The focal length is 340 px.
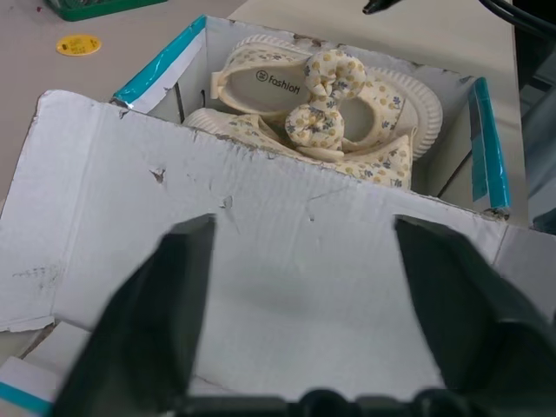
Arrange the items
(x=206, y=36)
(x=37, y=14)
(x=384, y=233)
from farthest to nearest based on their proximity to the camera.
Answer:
1. (x=37, y=14)
2. (x=206, y=36)
3. (x=384, y=233)

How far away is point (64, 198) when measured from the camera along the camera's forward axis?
0.522 feet

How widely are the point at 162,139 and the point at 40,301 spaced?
0.10m

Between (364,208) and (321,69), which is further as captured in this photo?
(321,69)

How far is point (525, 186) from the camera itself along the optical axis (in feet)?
1.03

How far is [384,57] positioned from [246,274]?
0.546 feet

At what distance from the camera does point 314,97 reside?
207 mm

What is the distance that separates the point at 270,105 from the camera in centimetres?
22.7

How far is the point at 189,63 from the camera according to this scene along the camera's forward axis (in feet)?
0.71

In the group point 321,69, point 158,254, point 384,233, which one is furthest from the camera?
point 321,69

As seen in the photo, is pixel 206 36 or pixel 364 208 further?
pixel 206 36

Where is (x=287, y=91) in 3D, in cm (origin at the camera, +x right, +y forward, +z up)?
(0.6, 22.3, 7.8)

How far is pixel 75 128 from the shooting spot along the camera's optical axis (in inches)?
6.09

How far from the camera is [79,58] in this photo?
1.173 feet

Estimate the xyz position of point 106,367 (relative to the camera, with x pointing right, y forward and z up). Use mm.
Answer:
(-31, 61, -28)

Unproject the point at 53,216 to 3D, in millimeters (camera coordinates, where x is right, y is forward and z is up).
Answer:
(-106, 160, -3)

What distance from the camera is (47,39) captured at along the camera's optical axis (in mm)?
372

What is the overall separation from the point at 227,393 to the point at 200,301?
0.10m

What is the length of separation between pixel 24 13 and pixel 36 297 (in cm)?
40.0

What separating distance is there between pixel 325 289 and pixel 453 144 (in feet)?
0.45

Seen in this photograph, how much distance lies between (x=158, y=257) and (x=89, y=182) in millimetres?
101

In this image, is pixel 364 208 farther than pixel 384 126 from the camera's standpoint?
No

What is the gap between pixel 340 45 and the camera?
0.744ft
